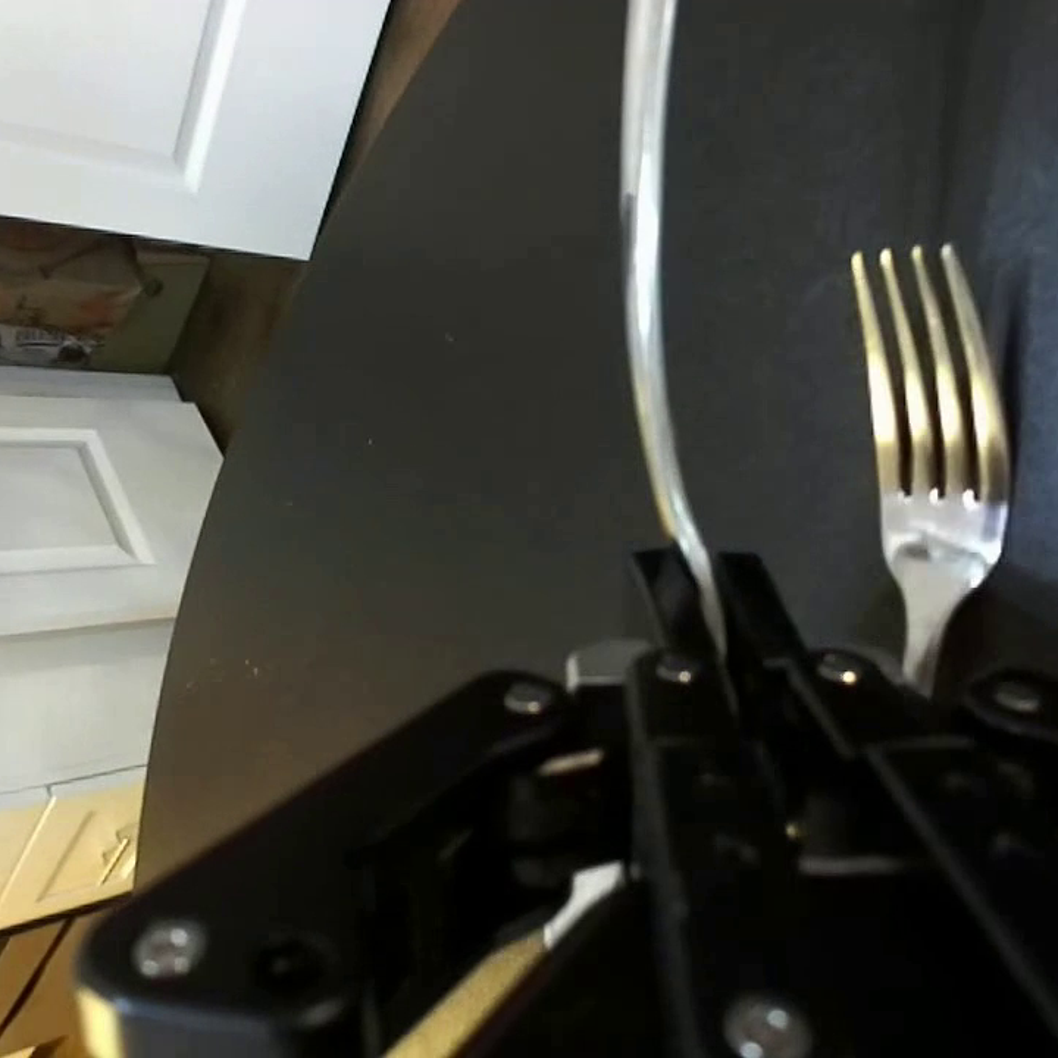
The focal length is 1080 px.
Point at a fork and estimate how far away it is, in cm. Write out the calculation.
Location: (945, 475)
Edges: (917, 248), (957, 607)
Size in pixels = √((957 - 917)² + (607 - 248)²) = 361 px
Real size ≈ 6.9 cm
Depth = focal length × real size / size in pixels = 1080 × 6.9 / 361 = 20.6 cm
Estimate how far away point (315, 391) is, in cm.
36.0
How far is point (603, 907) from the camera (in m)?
0.092
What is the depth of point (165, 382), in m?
2.045
